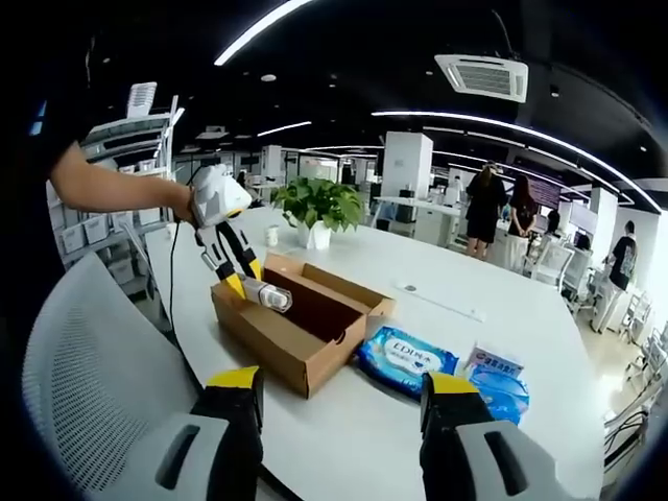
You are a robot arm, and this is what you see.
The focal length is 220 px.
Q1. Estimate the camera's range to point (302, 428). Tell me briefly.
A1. Approximately 253 mm.

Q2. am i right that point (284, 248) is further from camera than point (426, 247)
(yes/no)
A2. No.

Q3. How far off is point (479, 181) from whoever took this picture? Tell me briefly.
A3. Its depth is about 2239 mm.

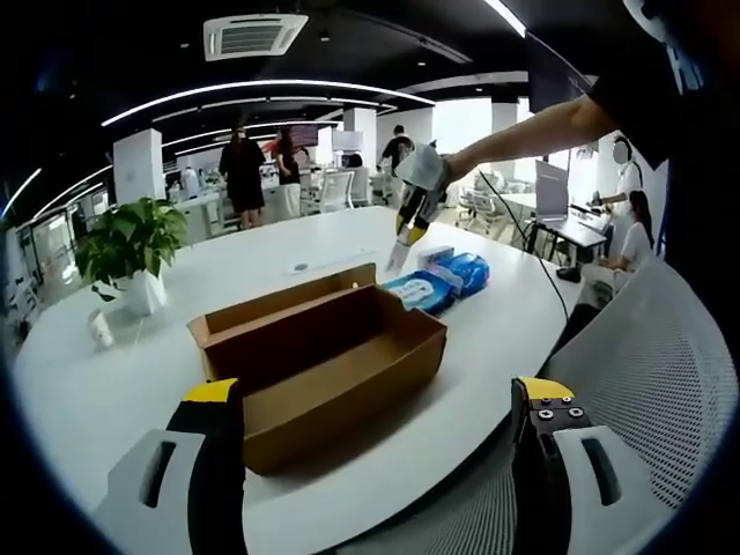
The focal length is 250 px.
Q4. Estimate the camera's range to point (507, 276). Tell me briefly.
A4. Approximately 622 mm.

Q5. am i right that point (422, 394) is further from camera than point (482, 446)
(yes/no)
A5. Yes.

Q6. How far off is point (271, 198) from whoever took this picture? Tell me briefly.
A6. Its depth is about 2835 mm.

